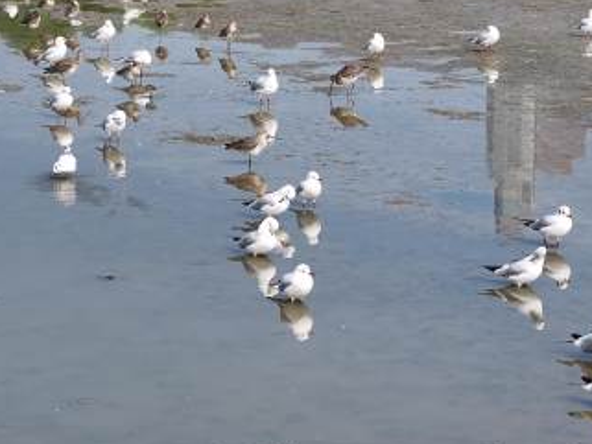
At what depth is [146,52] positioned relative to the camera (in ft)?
104

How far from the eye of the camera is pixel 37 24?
124 ft

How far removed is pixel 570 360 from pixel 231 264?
4476mm

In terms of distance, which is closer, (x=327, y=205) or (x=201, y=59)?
(x=327, y=205)

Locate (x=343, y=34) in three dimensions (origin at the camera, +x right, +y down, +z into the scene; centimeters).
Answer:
(88, -347, 3549)

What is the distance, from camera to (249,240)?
70.4 ft

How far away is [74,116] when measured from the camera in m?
28.5

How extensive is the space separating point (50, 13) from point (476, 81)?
1168cm

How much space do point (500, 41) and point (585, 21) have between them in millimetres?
1591

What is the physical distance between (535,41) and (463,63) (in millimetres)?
2703

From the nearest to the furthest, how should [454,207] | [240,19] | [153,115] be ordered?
1. [454,207]
2. [153,115]
3. [240,19]

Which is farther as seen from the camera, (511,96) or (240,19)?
(240,19)

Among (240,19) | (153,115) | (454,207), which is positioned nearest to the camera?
(454,207)

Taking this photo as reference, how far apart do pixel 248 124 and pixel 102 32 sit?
7.15 metres

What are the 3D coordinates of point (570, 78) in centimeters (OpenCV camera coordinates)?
(442, -232, 3121)

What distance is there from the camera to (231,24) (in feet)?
113

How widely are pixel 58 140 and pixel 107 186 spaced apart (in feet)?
9.24

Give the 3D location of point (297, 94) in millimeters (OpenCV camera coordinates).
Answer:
(27, -1993, 30058)

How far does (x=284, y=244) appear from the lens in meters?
22.1

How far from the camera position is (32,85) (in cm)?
3133

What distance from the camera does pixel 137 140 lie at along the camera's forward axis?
27167 millimetres

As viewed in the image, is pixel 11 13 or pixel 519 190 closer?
pixel 519 190

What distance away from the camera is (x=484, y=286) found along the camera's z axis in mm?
20465
